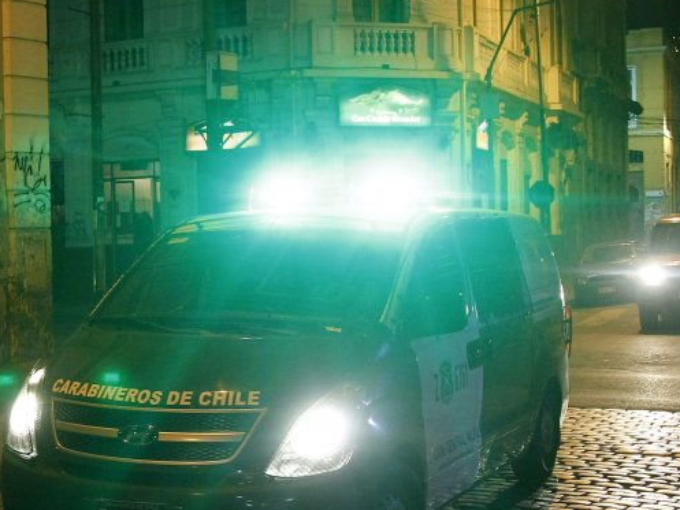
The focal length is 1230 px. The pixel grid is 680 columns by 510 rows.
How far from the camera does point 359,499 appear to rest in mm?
5483

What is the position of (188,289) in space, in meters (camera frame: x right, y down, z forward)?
(-0.85, 0.19, 6.86)

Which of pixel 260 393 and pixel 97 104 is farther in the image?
pixel 97 104

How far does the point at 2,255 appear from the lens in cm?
1227

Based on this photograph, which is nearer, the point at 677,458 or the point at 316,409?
the point at 316,409

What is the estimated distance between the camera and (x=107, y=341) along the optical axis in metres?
6.19

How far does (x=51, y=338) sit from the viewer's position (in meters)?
12.8

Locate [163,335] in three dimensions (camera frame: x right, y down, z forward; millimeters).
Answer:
(-887, 406, 6135)

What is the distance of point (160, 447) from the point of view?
5.42 metres

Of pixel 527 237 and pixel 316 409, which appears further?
pixel 527 237

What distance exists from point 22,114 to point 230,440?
26.2 feet

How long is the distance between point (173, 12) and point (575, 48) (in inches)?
796

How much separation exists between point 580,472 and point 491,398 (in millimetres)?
2111

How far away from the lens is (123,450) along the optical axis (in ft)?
17.9

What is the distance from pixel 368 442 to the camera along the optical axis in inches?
221

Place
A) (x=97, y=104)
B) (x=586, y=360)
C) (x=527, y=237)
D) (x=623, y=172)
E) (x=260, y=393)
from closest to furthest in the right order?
(x=260, y=393)
(x=527, y=237)
(x=586, y=360)
(x=97, y=104)
(x=623, y=172)

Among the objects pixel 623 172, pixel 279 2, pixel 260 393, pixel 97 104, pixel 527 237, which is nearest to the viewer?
pixel 260 393

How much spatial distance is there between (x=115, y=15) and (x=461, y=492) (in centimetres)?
2394

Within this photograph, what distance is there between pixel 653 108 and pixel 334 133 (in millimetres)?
47717

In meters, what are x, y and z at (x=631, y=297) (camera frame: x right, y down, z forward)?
(6.55, 0.95, 27.97)

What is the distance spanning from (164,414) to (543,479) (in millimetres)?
3962

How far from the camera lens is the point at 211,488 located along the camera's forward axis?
5291mm

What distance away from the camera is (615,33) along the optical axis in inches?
2134
